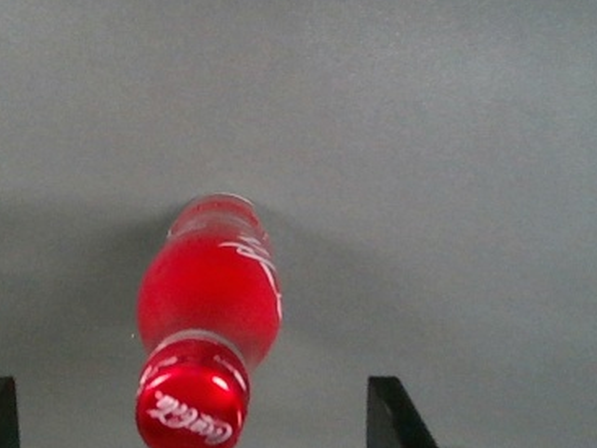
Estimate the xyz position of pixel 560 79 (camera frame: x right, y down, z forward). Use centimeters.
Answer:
(13.3, -7.5, 33.3)

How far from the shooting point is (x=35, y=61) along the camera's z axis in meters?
0.300

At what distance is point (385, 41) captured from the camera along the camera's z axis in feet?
1.044

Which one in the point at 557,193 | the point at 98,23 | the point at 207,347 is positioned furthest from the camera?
the point at 557,193

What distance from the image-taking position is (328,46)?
315mm

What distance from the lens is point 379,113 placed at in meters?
0.325

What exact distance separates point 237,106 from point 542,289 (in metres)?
0.189

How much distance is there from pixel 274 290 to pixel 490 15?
0.194m

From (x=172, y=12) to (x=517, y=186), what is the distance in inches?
7.87

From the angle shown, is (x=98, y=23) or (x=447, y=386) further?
(x=447, y=386)

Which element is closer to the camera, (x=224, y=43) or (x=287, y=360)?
(x=224, y=43)

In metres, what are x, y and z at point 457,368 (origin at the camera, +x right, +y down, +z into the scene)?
(0.084, 0.077, 0.358)

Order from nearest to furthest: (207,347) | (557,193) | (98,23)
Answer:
(207,347) < (98,23) < (557,193)

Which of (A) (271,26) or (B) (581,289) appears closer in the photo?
(A) (271,26)

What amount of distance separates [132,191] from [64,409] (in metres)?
0.127

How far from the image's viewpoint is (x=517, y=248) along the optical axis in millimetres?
348

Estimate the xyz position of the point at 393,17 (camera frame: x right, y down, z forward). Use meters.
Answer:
(0.047, -0.105, 0.316)

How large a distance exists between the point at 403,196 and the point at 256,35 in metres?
0.113

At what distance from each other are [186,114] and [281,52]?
57 mm

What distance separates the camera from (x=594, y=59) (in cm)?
33.3

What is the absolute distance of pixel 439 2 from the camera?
318 millimetres

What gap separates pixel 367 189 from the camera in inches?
13.09

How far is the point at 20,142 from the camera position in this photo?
0.307 metres
